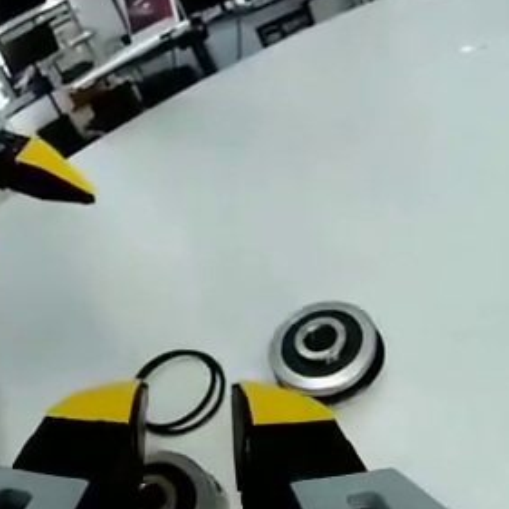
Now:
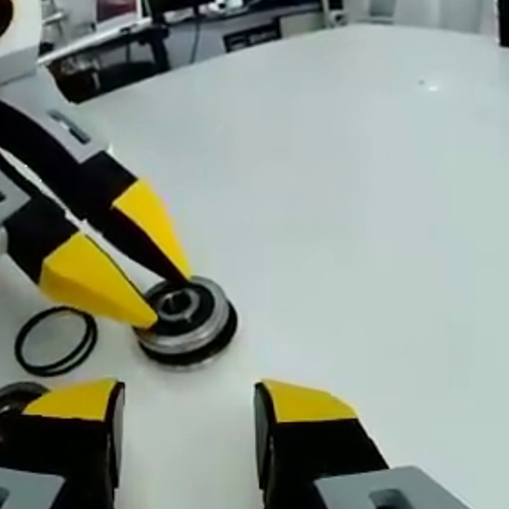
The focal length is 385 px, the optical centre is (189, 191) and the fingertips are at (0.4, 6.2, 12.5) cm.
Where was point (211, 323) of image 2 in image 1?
[361, 357]
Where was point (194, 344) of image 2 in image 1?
[347, 383]
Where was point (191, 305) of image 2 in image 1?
[337, 339]
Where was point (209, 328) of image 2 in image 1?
[359, 363]
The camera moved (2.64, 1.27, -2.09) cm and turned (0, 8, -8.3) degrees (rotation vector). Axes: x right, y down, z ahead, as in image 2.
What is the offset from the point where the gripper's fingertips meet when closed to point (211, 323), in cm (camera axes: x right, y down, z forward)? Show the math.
In image 1: (361, 357)
Lens distortion: too large to triangulate
Depth by eye ≈ 14.5 cm
Right of the camera ≈ 0.8 cm
Down from the camera ≈ 5.2 cm
Offset = (right, down, depth) - fingertips = (0.8, 5.2, 14.5) - (0.4, 6.2, 12.5) = (0.4, -1.0, 2.0) cm
If I closed now, would that point be between the fingertips? no
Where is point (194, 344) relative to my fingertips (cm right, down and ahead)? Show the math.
In image 1: (347, 383)
Lens distortion: too large to triangulate
Depth by eye ≈ 14.0 cm
Right of the camera ≈ 0.2 cm
Down from the camera ≈ 5.9 cm
Offset = (right, down, depth) - fingertips = (0.2, 5.9, 14.0) - (0.4, 6.2, 12.5) = (-0.2, -0.3, 1.5) cm
If I closed now, would that point be between the fingertips? maybe
